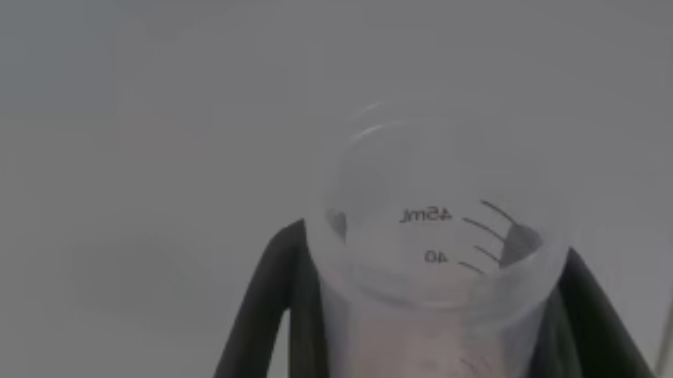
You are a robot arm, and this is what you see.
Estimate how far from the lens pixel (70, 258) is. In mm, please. 353
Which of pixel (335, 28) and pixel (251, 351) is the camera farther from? pixel (335, 28)
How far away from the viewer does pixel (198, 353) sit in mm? 385
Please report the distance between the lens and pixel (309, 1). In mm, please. 296
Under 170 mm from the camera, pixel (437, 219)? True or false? true
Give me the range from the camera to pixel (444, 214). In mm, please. 125
